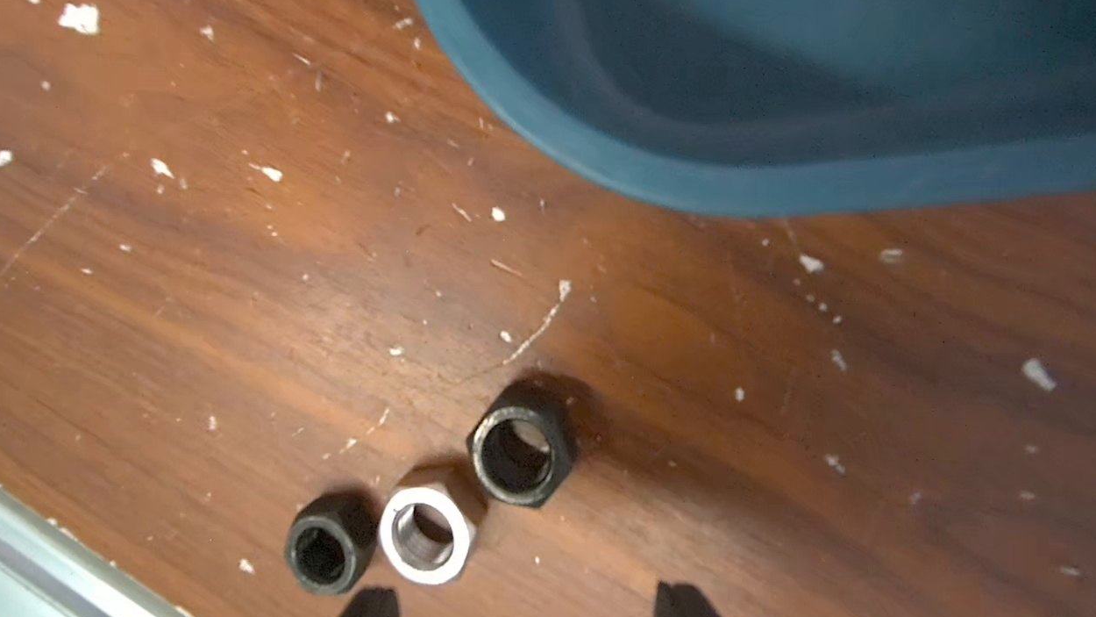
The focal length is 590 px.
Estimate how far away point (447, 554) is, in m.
0.152
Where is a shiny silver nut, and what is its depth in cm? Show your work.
Position in the image: (436, 509)
Endpoints: (384, 505), (475, 538)
Apparent size = sqrt((475 - 384)^2 + (538 - 505)^2) = 97 px
Physical size ≈ 2.5 cm
Depth = focal length * physical size / apparent size = 590 * 2.5 / 97 = 15.2 cm
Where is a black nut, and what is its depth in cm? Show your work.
Position in the image: (330, 534)
Endpoints: (286, 542), (374, 542)
Apparent size = 374 - 286 = 88 px
Physical size ≈ 2.4 cm
Depth = focal length * physical size / apparent size = 590 * 2.4 / 88 = 16.1 cm
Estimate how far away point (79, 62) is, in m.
0.178
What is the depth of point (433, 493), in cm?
14.9
